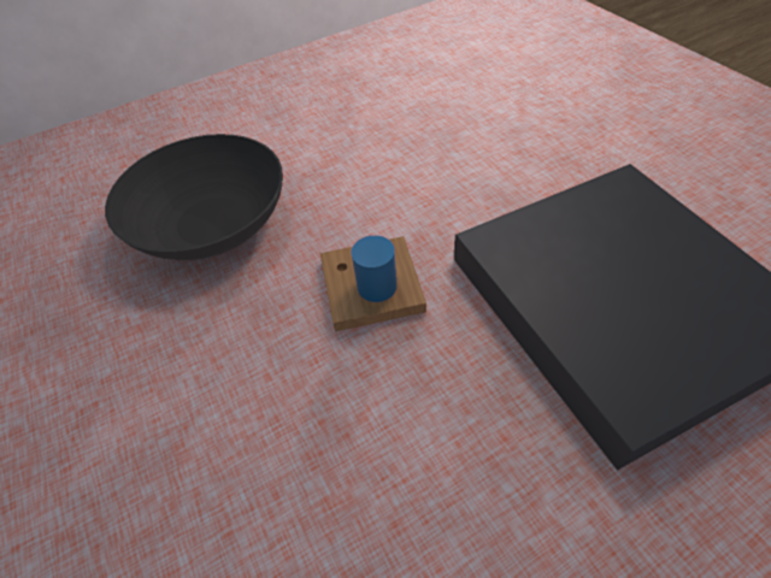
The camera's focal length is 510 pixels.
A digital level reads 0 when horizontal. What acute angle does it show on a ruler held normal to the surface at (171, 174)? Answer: 39°
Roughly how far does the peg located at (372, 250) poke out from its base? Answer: 5.3 centimetres
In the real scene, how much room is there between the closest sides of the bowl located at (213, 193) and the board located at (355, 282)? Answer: 6.7 centimetres
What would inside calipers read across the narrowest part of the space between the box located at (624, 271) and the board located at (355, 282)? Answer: 4.5 centimetres
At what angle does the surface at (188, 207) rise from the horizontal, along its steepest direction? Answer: 5°
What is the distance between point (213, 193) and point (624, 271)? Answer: 47.4 centimetres
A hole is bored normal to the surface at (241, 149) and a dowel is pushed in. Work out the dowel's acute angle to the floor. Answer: 25°
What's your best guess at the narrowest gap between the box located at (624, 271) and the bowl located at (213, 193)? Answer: 19.3 centimetres
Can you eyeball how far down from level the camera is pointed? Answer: 52°
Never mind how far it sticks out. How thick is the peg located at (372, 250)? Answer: 4.0 centimetres
